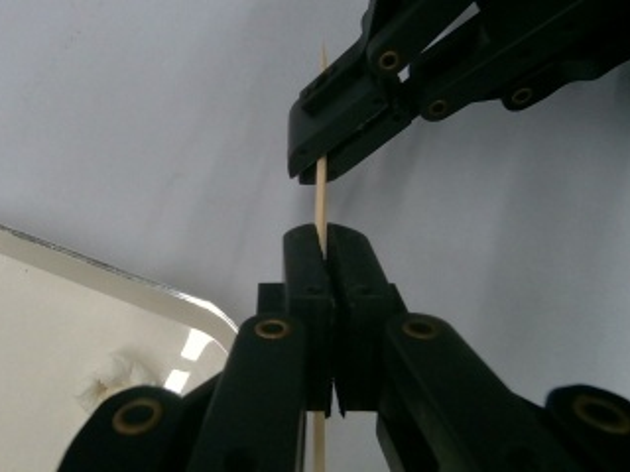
- From where the camera stands, is pixel x=219, y=48 or pixel x=69, y=209 closer?
= pixel x=69, y=209
- I need the actual distance from pixel x=12, y=203 to pixel x=605, y=201, not the on-screen one. Give it in millimetres. A rough figure will do. Leave out the unit.
= 235
- Guess how far pixel x=95, y=294 is from the lens. Give it in millimetres. A rough figure will do. Leave out the unit.
= 149
- Say how far pixel x=404, y=439 is from pixel x=69, y=209. Give it in millimetres. A rough figure will do. Leave out the unit.
= 151
